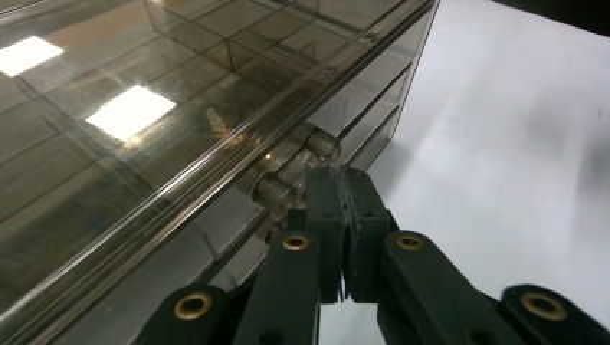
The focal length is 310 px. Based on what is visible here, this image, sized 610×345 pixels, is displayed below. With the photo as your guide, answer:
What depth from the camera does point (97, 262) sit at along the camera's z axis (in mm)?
68

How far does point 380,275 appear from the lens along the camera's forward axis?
7.3cm

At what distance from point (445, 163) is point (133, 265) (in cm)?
20.5

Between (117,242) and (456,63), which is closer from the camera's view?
(117,242)

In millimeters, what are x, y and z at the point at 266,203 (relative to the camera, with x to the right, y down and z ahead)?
(-10, 8, 85)

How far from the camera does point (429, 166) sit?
218mm

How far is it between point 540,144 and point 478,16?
0.192 m

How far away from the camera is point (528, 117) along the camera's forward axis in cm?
25.2

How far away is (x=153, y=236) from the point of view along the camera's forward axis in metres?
0.072

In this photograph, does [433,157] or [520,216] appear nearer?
[520,216]

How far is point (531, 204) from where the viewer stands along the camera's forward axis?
202 millimetres

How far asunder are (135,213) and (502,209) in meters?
0.209

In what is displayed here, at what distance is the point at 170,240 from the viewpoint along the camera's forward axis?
0.067m

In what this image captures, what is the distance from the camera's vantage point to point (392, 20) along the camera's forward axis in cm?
13.1

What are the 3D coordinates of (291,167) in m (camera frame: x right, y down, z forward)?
(-0.004, -0.002, 0.091)

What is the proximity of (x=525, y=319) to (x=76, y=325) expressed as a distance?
88 mm

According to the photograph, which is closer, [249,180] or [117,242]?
[117,242]
